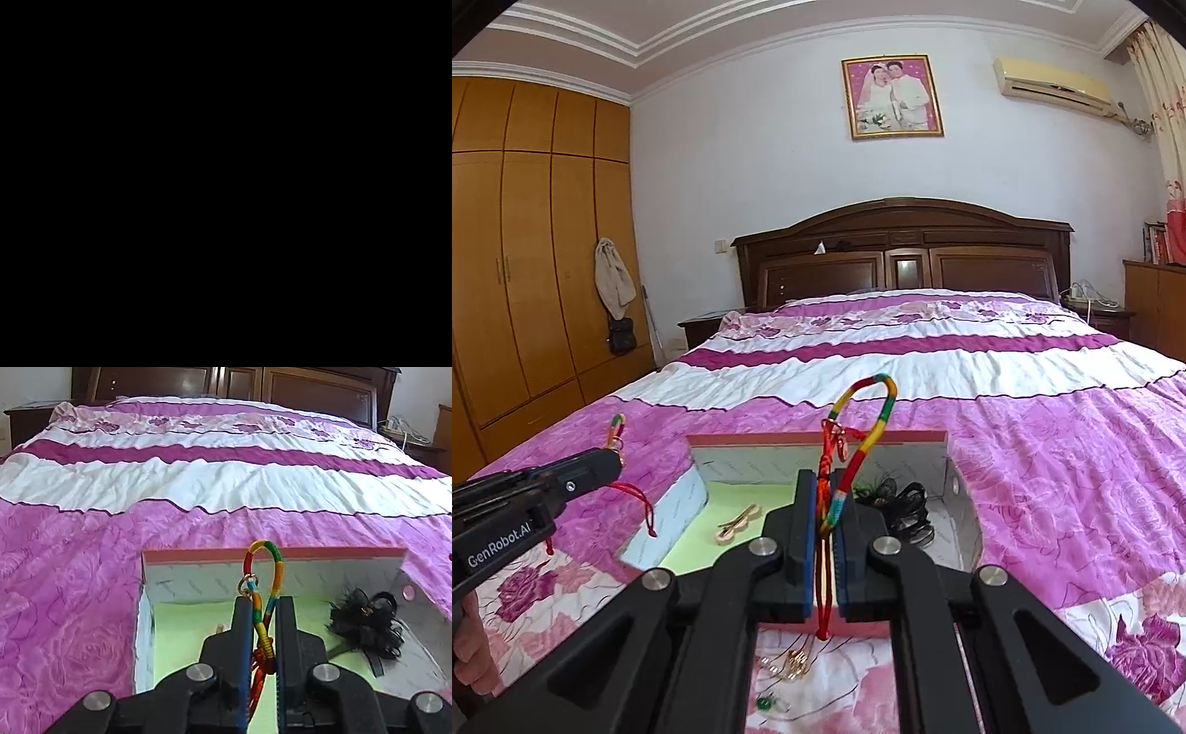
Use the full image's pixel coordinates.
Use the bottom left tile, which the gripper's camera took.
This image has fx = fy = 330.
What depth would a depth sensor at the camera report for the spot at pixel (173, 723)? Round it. About 6 cm.
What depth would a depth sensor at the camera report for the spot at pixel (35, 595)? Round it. About 30 cm.
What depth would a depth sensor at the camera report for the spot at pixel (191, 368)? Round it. About 164 cm.
